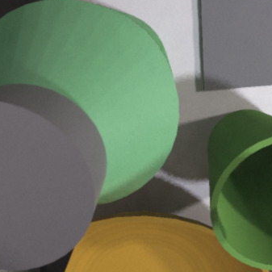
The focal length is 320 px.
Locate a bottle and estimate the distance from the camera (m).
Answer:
(35, 142), 0.049 m

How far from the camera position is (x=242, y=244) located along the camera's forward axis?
152 mm

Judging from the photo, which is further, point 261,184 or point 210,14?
point 261,184

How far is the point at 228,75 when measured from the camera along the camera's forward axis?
18.8 centimetres

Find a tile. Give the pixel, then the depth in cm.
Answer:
(252, 36), 18.0 cm

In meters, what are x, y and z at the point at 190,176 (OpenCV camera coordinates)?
(0.038, 0.028, 0.217)

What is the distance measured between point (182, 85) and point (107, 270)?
0.15 m

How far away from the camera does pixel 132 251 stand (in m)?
0.23

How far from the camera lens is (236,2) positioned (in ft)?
0.57

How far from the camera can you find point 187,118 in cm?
20.3

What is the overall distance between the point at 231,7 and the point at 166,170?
11.0 cm

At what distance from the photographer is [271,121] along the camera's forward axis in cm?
15.1

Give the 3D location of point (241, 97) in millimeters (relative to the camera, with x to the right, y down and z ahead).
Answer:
(66, -24, 196)

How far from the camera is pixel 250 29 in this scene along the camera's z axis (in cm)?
17.9

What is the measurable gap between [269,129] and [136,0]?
105 mm

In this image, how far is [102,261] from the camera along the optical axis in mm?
240
